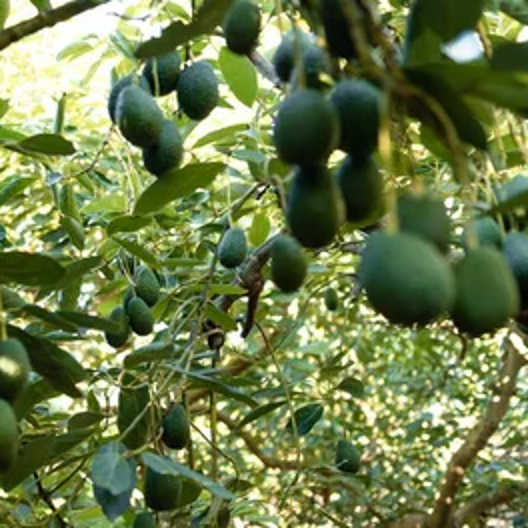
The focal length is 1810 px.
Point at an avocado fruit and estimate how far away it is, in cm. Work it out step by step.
Position in the image: (407, 279)
Endpoints: (367, 243), (443, 315)
Size in the image = sqrt((443 - 367)^2 + (315 - 243)^2) = 105 px
Real size ≈ 10.6 cm
Depth = focal length * real size / size in the image = 1810 * 10.6 / 105 = 182.7 cm
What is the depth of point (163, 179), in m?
2.75
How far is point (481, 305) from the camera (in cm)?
185.4
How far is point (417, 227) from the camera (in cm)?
182.8
